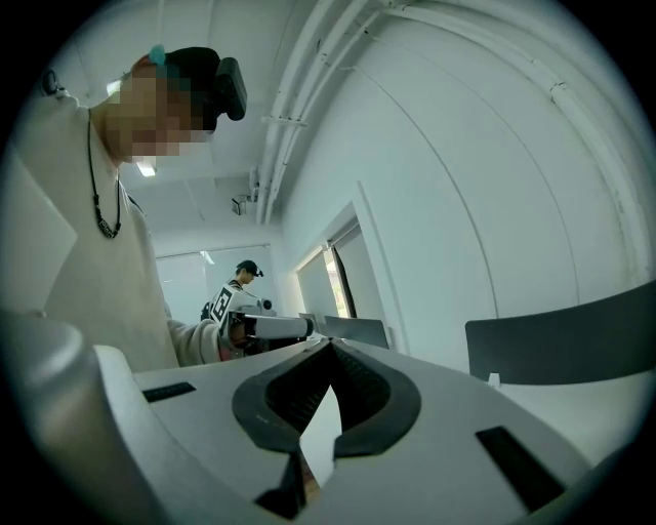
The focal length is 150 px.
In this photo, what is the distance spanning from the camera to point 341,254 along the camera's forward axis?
1577 mm

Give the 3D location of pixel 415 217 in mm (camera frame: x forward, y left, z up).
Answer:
(646, -390, 203)

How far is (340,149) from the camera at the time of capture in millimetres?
1099

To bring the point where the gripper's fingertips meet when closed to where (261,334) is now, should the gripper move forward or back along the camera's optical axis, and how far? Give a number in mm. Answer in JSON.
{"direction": "forward", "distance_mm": 81}

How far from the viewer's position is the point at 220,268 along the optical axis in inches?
89.73

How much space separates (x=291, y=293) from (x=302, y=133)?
237.9 centimetres

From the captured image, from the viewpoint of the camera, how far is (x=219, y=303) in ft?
0.80

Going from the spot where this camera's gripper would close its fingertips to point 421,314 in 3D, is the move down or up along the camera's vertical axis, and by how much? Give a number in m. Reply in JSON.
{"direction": "down", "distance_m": 0.191}

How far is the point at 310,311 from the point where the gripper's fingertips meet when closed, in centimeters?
238.0

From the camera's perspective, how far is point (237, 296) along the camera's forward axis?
232mm

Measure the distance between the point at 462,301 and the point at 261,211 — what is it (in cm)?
289.3

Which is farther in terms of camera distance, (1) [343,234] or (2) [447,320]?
(1) [343,234]

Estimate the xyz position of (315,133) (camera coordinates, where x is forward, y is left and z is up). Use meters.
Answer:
(1.476, 0.180, 1.473)

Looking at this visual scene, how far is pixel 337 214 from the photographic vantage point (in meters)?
1.21

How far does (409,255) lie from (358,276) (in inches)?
28.22

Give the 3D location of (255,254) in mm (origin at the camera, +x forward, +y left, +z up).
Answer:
(2581, 1331, 126)

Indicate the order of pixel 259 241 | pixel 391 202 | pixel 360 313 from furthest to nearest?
pixel 259 241 > pixel 360 313 > pixel 391 202

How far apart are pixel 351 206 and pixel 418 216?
22.63 inches

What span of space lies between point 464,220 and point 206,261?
122.74 inches

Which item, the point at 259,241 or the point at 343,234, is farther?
the point at 259,241

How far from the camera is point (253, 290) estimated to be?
241.7cm

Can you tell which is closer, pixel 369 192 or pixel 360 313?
pixel 369 192

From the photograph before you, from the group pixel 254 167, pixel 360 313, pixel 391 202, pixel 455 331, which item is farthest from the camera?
pixel 254 167

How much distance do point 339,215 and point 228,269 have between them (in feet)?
7.14

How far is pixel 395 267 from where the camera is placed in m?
0.77

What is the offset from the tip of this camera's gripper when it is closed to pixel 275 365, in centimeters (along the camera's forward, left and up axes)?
(-4.2, 2.0, 0.3)

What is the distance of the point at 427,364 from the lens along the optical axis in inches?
2.39
